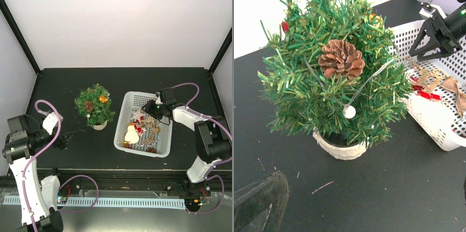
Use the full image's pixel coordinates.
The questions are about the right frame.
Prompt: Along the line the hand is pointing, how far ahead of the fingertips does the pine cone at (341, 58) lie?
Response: 10.7 cm.

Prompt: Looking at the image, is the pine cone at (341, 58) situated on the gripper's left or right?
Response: Left.

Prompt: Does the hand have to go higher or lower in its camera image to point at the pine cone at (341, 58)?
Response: Up.

